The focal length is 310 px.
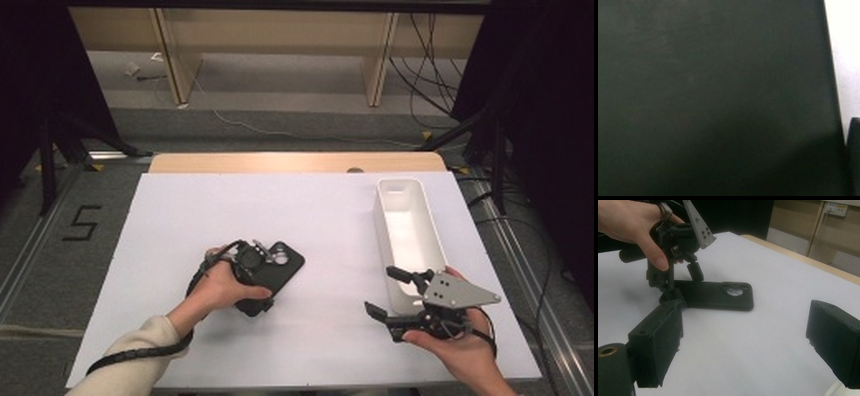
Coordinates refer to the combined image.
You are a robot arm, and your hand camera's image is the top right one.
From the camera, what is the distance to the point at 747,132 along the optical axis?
3.21 inches

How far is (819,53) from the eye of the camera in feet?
0.313

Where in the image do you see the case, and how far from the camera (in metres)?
[700,112], 0.080 metres

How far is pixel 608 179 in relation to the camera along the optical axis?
75mm

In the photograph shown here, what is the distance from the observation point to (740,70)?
0.081 metres

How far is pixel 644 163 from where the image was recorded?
77 millimetres

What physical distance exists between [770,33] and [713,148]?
33mm

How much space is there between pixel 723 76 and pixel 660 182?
0.104 ft

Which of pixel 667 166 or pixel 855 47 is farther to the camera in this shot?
pixel 855 47

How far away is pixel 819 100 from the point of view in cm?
8.5

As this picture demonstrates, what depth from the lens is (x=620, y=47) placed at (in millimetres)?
76

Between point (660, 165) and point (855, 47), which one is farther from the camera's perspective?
point (855, 47)

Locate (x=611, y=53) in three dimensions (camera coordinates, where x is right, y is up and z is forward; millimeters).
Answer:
(-30, 11, 76)

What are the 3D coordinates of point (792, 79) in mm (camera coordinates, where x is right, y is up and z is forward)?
(15, 5, 84)

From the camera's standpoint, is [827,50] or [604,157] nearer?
[604,157]

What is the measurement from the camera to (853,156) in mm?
87
